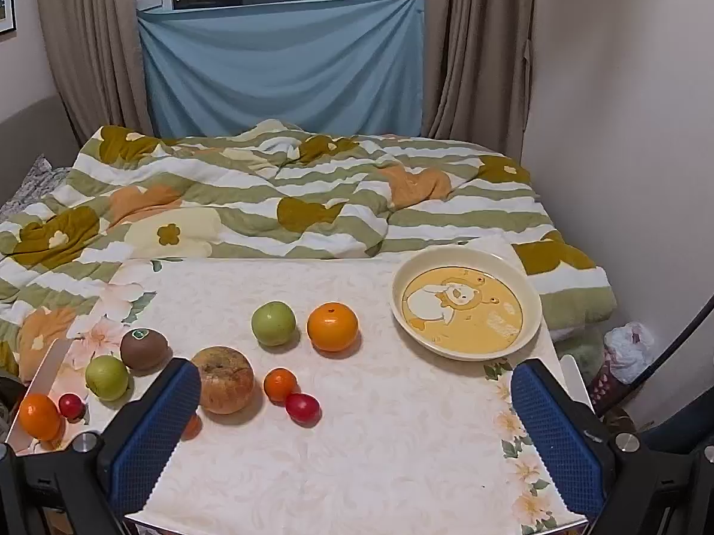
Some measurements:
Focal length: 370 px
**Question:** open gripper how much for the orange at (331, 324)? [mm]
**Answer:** 57 mm

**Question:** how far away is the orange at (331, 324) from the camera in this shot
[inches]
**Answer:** 15.7 in

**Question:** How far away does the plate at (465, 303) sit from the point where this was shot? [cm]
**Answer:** 47.2 cm

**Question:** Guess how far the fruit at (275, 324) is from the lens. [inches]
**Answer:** 15.9 in

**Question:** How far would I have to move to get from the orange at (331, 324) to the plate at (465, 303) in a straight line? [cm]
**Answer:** 18.7 cm

